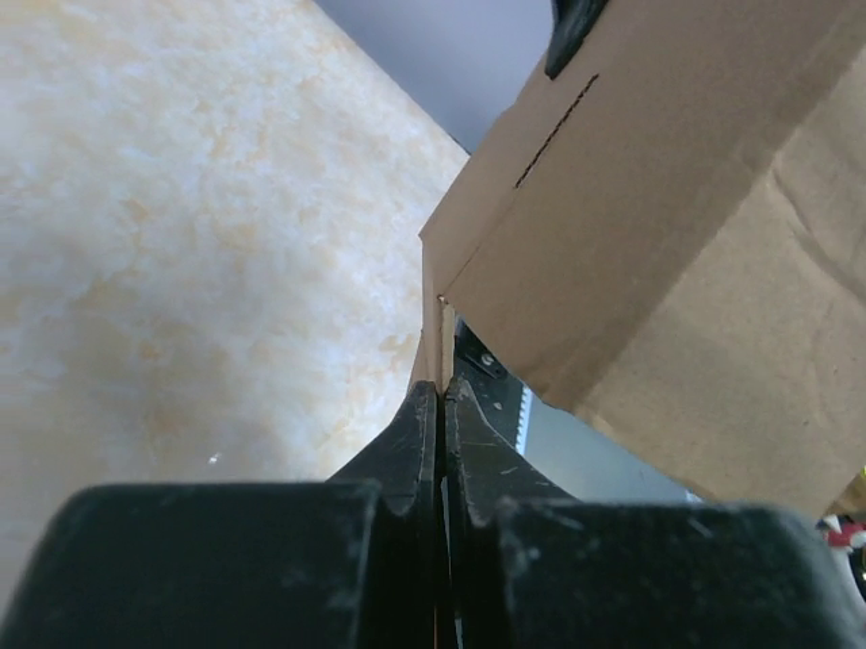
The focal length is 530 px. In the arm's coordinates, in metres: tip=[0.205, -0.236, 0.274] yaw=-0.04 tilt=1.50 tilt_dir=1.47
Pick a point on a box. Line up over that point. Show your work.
Box: pixel (647, 237)
Where the gripper would land: (443, 393)
Error right in the image ≈ -0.004 m
Error up in the image ≈ 0.005 m
Image right, in the arm's axes = (cos(yaw), sin(yaw)) = (cos(-0.04), sin(-0.04)) = (0.999, -0.040)
Image up, in the arm's axes = (-sin(yaw), cos(yaw)) = (0.040, 0.999)
Move = error right × image right + error up × image up = -0.004 × (0.999, -0.040) + 0.005 × (0.040, 0.999) = (-0.004, 0.005) m
Target = tip + move = (0.205, -0.236) + (-0.004, 0.005) = (0.201, -0.231) m
Distance to move = √((-0.004)² + 0.005²) = 0.006 m
Lined up already (within 0.02 m)? 0.006 < 0.02, so yes
